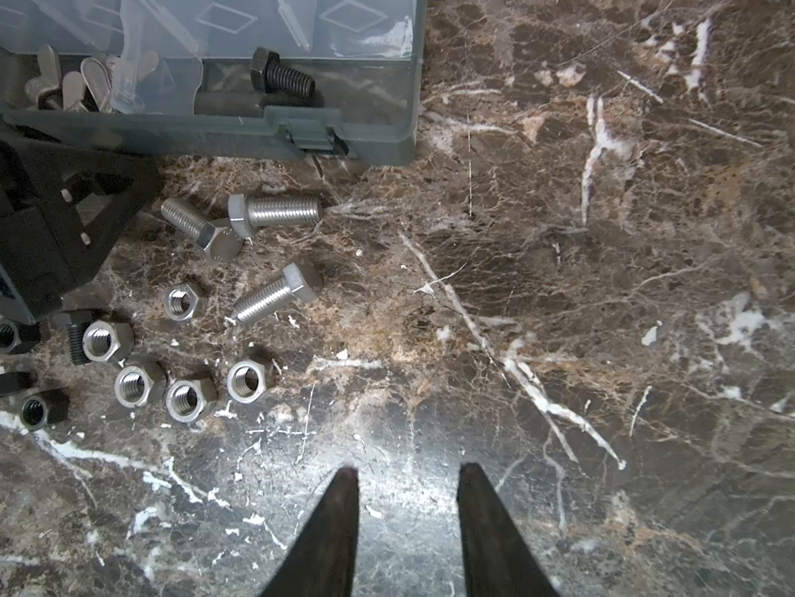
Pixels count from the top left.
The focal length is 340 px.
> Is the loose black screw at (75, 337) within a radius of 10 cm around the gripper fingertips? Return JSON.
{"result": false}
